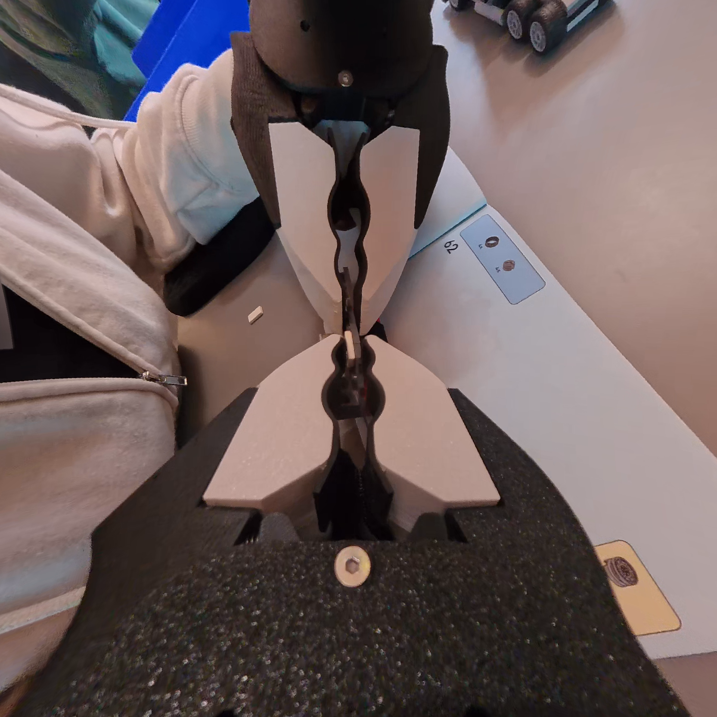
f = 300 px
further back: pixel (641, 518) or pixel (60, 412):
pixel (60, 412)
pixel (661, 424) range from camera:
110 mm
depth gap pixel (536, 204) vs pixel (698, 631):
64 mm
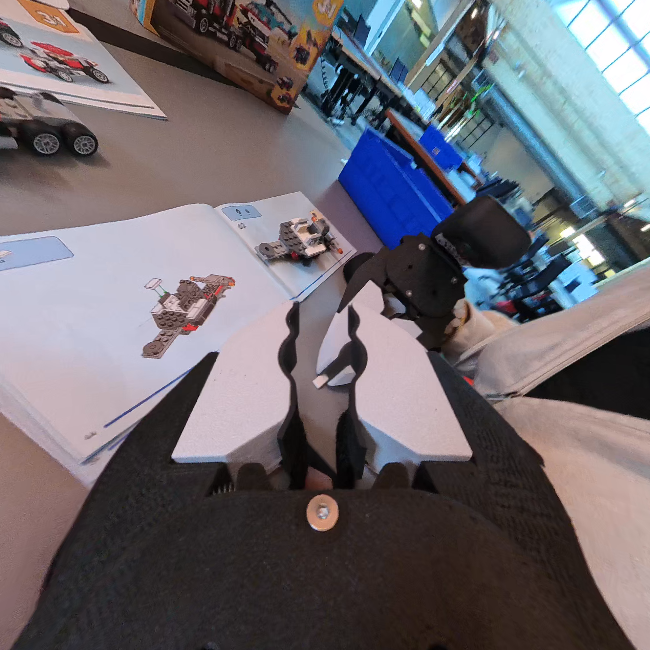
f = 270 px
further back: pixel (577, 285) or pixel (381, 74):
pixel (577, 285)
pixel (353, 439) range from camera:
213 mm
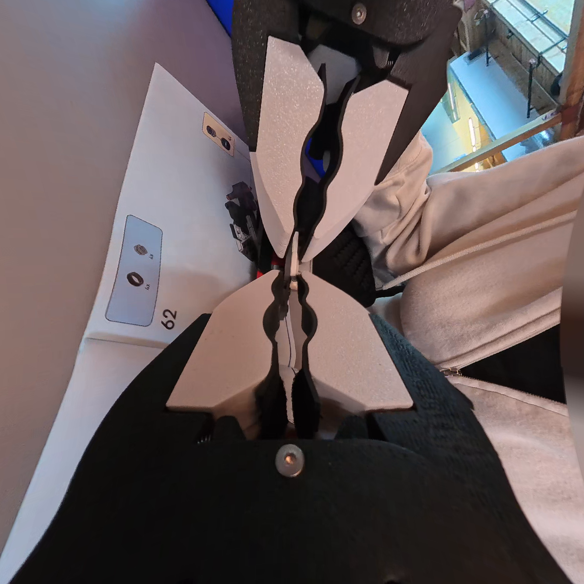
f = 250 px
further back: pixel (442, 213) or pixel (568, 56):
pixel (568, 56)
pixel (481, 168) range from camera:
4590 mm
